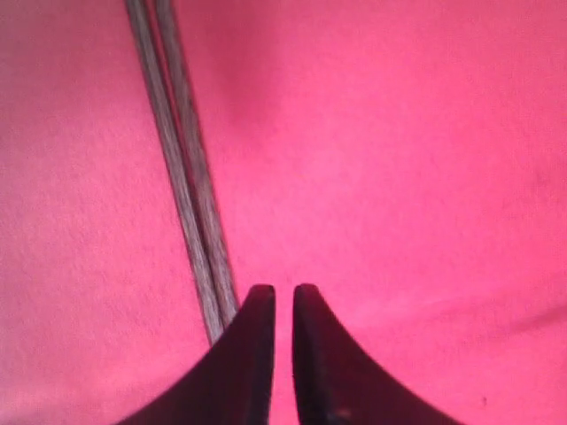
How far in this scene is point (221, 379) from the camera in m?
0.075

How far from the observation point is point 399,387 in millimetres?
73

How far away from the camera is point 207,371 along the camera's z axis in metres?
0.078

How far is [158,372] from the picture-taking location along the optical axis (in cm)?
17.8

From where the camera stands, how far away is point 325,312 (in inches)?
3.96

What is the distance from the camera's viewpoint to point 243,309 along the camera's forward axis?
100 mm
